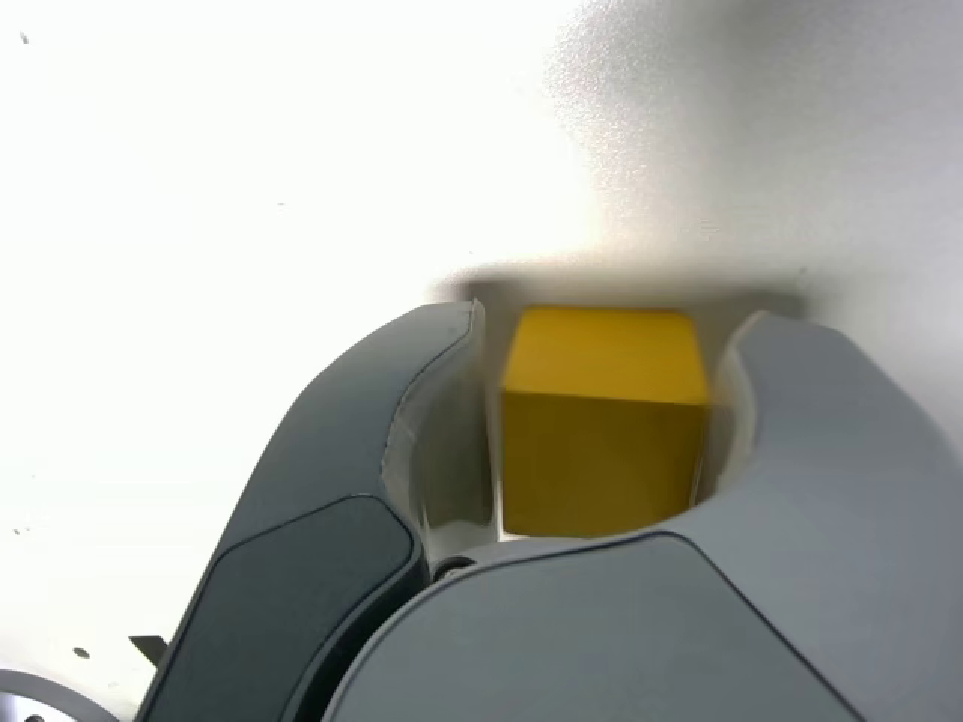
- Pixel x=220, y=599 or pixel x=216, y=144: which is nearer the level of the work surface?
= pixel x=216, y=144
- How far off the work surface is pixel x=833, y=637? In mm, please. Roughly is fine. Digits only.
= 98
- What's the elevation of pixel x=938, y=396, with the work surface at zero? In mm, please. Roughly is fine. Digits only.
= 0
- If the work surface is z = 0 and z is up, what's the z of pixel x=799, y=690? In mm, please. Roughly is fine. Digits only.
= 103
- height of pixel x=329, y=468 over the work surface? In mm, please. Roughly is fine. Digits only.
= 79
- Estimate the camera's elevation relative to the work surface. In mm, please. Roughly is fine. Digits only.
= 135
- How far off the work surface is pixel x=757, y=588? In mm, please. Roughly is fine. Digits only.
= 94
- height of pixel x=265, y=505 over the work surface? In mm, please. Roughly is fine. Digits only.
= 86
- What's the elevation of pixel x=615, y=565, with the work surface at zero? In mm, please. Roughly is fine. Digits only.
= 93
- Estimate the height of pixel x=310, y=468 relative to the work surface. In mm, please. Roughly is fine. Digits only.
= 79
